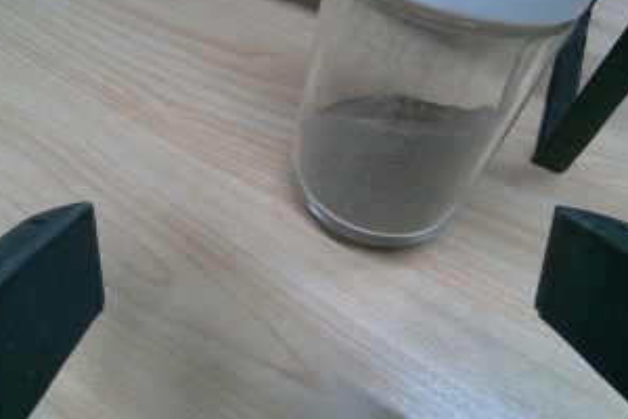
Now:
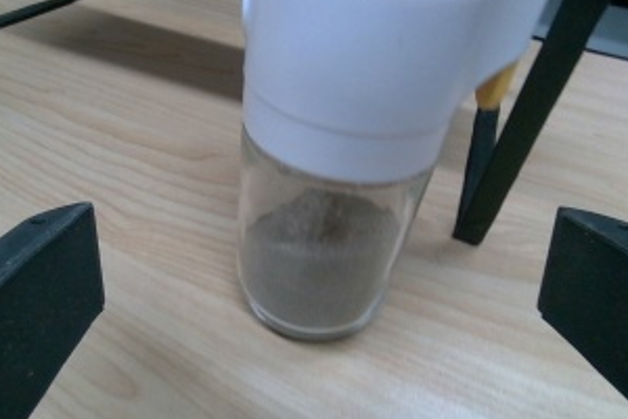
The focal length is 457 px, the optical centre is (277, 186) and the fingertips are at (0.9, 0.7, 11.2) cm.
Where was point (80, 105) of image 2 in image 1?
out of view
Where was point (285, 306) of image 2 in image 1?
[350, 200]
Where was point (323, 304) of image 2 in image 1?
[397, 199]
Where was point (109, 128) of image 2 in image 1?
[152, 16]
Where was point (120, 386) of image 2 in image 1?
[154, 271]
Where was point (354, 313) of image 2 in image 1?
[430, 217]
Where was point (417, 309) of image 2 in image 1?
[491, 230]
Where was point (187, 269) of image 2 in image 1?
[232, 161]
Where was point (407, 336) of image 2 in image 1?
[479, 256]
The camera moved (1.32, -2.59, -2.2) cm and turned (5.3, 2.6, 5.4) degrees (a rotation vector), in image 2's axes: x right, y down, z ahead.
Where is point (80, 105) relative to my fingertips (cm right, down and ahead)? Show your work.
Match in image 1: out of view, so can't triangulate
Depth by eye ≈ 27.6 cm
Right of the camera = (x − centre x) × depth ÷ focal length = (80 − 277) × 27.6 ÷ 457 = -11.9 cm
Down from the camera = (y − centre y) × depth ÷ focal length = (105 − 186) × 27.6 ÷ 457 = -4.9 cm
From the fingertips = (right, down, depth) − fingertips = (-11.9, -4.9, 27.6) − (0.9, 0.7, 11.2) = (-12.8, -5.6, 16.4) cm
Is that point where the fingertips would close? no
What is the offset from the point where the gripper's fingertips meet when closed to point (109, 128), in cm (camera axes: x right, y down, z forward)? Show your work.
Match in image 1: (152, 16)
Lens distortion: small
Without the rotation = (152, 16) rotated by (-5.3, -2.6, -5.4) degrees = (120, 74)
Disparity in y = 74 − 128 = -54 px
Pixels from centre = 74 − 186 = -112 px
Depth = (focal length × move down − pixels from centre × move ahead) ÷ disparity = (457 × (-2.59) − (-112) × (-2.2)) ÷ (-54) = (-1183.63 − 246.4) ÷ (-54) = -1430.03 ÷ (-54) = 26.5 cm
Right of the camera = (x − centre x) × depth ÷ focal length = (109 − 277) × 26.5 ÷ 457 = -9.7 cm
Down from the camera = (y − centre y) × depth ÷ focal length = (128 − 186) × 26.5 ÷ 457 = -3.4 cm
From the fingertips = (right, down, depth) − fingertips = (-9.7, -3.4, 26.5) − (0.9, 0.7, 11.2) = (-10.6, -4.1, 15.3) cm
Is that point where the fingertips would close? no
